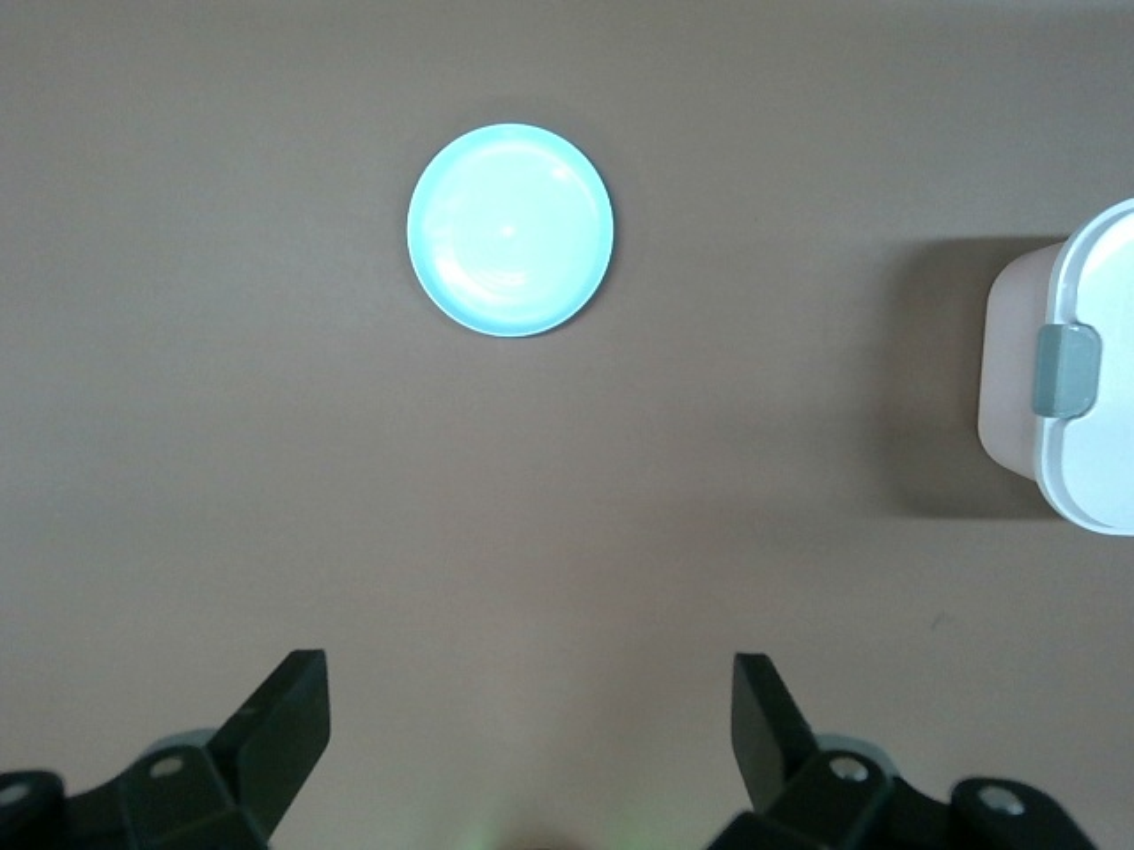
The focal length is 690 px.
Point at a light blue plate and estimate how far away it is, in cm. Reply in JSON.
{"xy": [509, 231], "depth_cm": 62.2}
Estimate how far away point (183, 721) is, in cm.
71.5
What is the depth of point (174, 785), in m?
0.10
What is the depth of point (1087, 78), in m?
0.59
